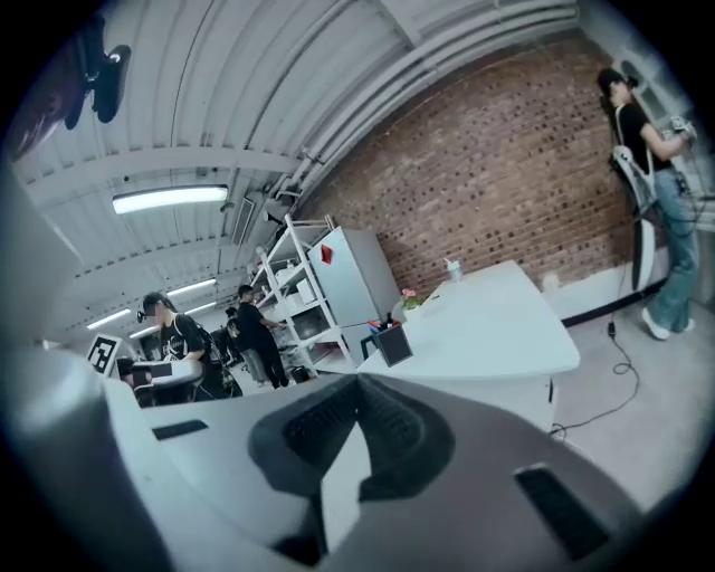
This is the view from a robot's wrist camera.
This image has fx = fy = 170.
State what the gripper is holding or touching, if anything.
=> Nothing clearly visible
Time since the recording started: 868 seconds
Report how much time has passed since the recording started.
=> 868 seconds have passed since the recording started.
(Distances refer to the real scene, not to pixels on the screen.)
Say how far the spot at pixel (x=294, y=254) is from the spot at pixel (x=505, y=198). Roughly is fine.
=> 9 feet
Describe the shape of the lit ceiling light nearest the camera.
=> It is a long, narrow rectangle.
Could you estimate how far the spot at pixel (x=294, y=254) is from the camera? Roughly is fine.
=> 8 feet
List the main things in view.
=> People, white table, brick wall, shelves, fridge, ceiling lights, cable
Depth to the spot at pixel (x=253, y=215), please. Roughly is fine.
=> 7 feet
